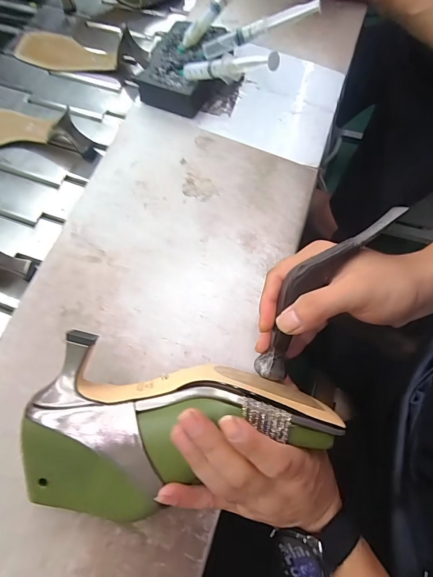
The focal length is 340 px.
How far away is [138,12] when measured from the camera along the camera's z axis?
0.605 metres

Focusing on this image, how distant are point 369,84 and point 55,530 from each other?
3.021 feet

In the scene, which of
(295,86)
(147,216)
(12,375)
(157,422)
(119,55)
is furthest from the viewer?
(119,55)

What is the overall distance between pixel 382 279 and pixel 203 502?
20.7cm

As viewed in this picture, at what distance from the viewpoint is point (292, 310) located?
0.848 ft

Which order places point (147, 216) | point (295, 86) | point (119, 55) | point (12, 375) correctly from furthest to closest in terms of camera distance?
point (119, 55)
point (295, 86)
point (147, 216)
point (12, 375)

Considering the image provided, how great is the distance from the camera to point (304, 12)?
1.190ft

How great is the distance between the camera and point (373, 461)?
0.466m

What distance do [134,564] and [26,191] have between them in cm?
44.5

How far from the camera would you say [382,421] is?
49.0 centimetres

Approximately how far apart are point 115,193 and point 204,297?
0.163m

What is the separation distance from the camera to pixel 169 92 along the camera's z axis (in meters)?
0.407

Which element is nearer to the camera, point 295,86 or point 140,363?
point 140,363

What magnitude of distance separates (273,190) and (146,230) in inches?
5.97

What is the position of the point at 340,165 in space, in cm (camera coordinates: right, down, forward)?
(47.0, -46.6, 129.0)

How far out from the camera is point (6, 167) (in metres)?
0.477

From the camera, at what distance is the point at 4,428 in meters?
0.297

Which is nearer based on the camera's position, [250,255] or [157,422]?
[157,422]

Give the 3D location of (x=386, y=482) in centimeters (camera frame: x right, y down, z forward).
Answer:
(22.4, 25.6, 44.6)

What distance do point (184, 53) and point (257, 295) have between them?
327 millimetres

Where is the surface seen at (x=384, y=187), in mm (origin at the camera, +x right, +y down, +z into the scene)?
(377, -227, 762)

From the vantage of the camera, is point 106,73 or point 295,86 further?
point 106,73

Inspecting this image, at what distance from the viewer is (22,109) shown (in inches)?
20.62
